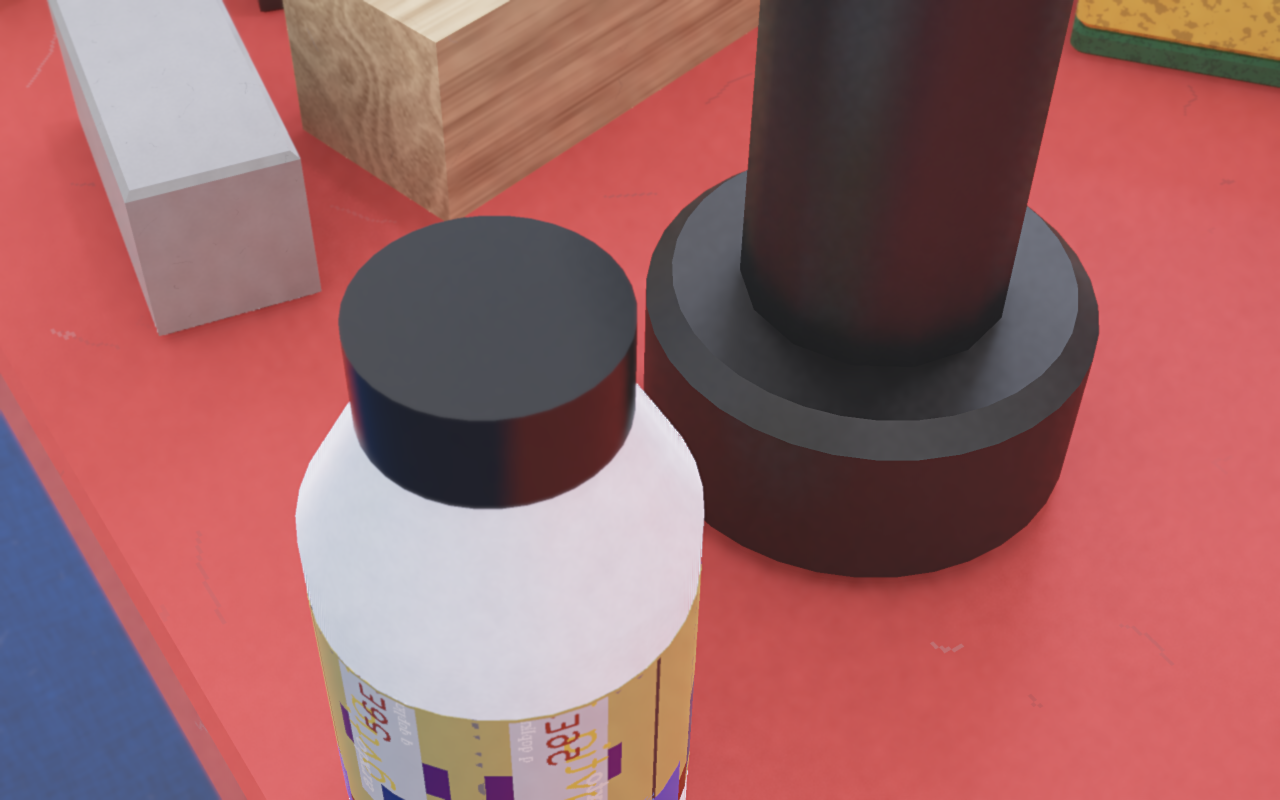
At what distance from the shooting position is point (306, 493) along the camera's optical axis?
192 mm

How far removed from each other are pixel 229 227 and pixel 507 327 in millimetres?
137

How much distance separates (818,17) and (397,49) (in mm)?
112

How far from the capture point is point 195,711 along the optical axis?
256mm

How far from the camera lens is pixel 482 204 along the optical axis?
0.333 metres

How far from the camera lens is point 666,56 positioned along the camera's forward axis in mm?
355

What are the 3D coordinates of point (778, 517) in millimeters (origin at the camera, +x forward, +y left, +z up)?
(261, -21, -18)

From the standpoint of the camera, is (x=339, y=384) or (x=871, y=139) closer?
(x=871, y=139)

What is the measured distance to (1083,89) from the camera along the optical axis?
36.2cm

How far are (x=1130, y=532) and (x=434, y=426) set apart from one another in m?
0.152

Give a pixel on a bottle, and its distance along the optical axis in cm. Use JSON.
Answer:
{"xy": [502, 529], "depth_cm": 17.4}

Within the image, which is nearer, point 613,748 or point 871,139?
point 613,748

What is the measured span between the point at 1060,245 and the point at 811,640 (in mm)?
74

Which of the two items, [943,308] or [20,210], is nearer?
[943,308]

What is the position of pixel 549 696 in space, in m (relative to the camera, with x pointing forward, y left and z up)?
(0.184, 0.010, -0.032)

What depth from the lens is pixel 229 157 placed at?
0.290 m

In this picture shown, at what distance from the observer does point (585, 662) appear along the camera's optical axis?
0.597 feet

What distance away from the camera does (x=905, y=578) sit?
10.69 inches
